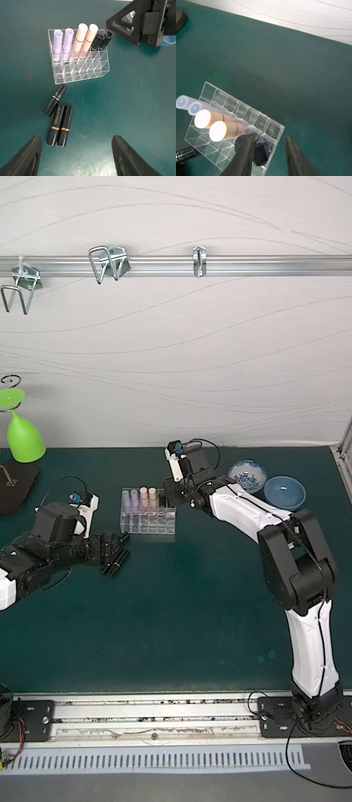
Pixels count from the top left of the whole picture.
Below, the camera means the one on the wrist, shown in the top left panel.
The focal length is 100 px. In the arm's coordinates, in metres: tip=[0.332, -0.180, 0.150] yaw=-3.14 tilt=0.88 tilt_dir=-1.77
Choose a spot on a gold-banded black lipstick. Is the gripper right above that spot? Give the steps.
Gold-banded black lipstick: at (56, 122)
Where the gripper would land: (63, 134)
Gap right in the image ≈ -0.016 m
Gap up in the image ≈ 0.023 m
Image right, in the arm's axes = (cos(yaw), sin(yaw)) = (cos(-3.14), sin(-3.14)) = (-1.000, -0.002)
Image up, in the arm's axes = (-sin(yaw), cos(yaw)) = (0.002, -1.000)
Move = gap right × image right + gap up × image up = -0.016 × (-1.000, -0.002) + 0.023 × (0.002, -1.000) = (0.016, -0.023) m
New position = tip + move = (0.332, -0.180) + (0.016, -0.023) = (0.348, -0.203) m
Length of the move = √(0.016² + (-0.023)²) = 0.028 m
Lined up (within 0.02 m)? 0.028 ≥ 0.02, so no
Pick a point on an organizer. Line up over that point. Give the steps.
Organizer: at (82, 78)
Where the gripper would land: (63, 134)
Gap right in the image ≈ 0.048 m
Gap up in the image ≈ 0.132 m
Image right, in the arm's axes = (cos(yaw), sin(yaw)) = (cos(-3.14), sin(-3.14)) = (-1.000, -0.002)
Image up, in the arm's axes = (-sin(yaw), cos(yaw)) = (0.002, -1.000)
Move = gap right × image right + gap up × image up = 0.048 × (-1.000, -0.002) + 0.132 × (0.002, -1.000) = (-0.048, -0.132) m
New position = tip + move = (0.332, -0.180) + (-0.048, -0.132) = (0.284, -0.312) m
Length of the move = √((-0.048)² + (-0.132)²) = 0.140 m
Lined up before moving (within 0.02 m)? 0.140 ≥ 0.02, so no
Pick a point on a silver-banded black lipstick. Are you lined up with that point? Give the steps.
Silver-banded black lipstick: at (54, 99)
Where the gripper would land: (63, 134)
Gap right in the image ≈ -0.023 m
Gap up in the image ≈ 0.068 m
Image right, in the arm's axes = (cos(yaw), sin(yaw)) = (cos(-3.14), sin(-3.14)) = (-1.000, -0.002)
Image up, in the arm's axes = (-sin(yaw), cos(yaw)) = (0.002, -1.000)
Move = gap right × image right + gap up × image up = -0.023 × (-1.000, -0.002) + 0.068 × (0.002, -1.000) = (0.023, -0.068) m
New position = tip + move = (0.332, -0.180) + (0.023, -0.068) = (0.355, -0.248) m
Length of the move = √(0.023² + (-0.068)²) = 0.072 m
Lined up (within 0.02 m)? 0.072 ≥ 0.02, so no
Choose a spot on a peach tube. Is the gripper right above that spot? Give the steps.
Peach tube: at (79, 39)
Where the gripper would land: (63, 134)
Gap right in the image ≈ 0.012 m
Gap up in the image ≈ 0.158 m
Image right, in the arm's axes = (cos(yaw), sin(yaw)) = (cos(-3.14), sin(-3.14)) = (-1.000, -0.002)
Image up, in the arm's axes = (-sin(yaw), cos(yaw)) = (0.002, -1.000)
Move = gap right × image right + gap up × image up = 0.012 × (-1.000, -0.002) + 0.158 × (0.002, -1.000) = (-0.012, -0.158) m
New position = tip + move = (0.332, -0.180) + (-0.012, -0.158) = (0.320, -0.338) m
Length of the move = √((-0.012)² + (-0.158)²) = 0.158 m
Lined up (within 0.02 m)? 0.158 ≥ 0.02, so no
